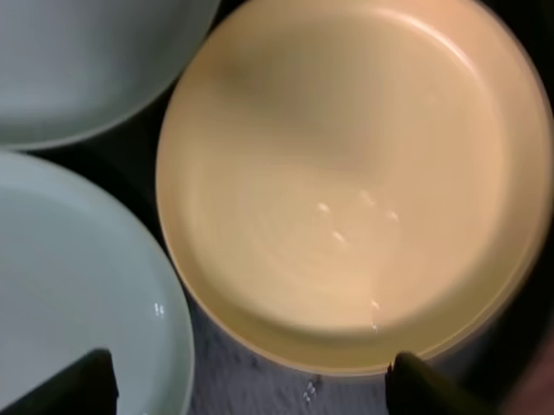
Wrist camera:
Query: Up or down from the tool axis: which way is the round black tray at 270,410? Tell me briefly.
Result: Move down.
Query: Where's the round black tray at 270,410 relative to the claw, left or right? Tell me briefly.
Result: That's right.
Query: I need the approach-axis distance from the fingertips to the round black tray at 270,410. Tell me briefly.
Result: Close to 8.5 centimetres.
